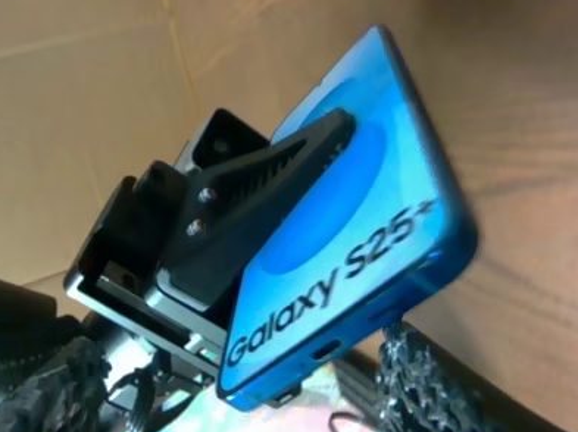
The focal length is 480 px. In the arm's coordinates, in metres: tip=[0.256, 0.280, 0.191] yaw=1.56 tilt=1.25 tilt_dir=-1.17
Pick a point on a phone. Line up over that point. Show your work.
Phone: pixel (371, 244)
Spot straight below the gripper: (340, 325)
Gap right in the image ≈ -0.011 m (measured in the arm's xy plane; from this camera angle, the point appears right of the landing spot)
Gap up in the image ≈ 0.009 m
Image right, in the arm's axes = (cos(yaw), sin(yaw)) = (cos(1.56), sin(1.56)) = (0.011, 1.000)
Image up, in the arm's axes = (-sin(yaw), cos(yaw)) = (-1.000, 0.011)
Move = gap right × image right + gap up × image up = -0.011 × (0.011, 1.000) + 0.009 × (-1.000, 0.011) = (-0.009, -0.011) m
Target = tip + move = (0.256, 0.280) + (-0.009, -0.011) = (0.247, 0.269) m
Length of the move = √((-0.009)² + (-0.011)²) = 0.014 m
Lined up before moving (within 0.02 m)? 0.014 < 0.02, so yes
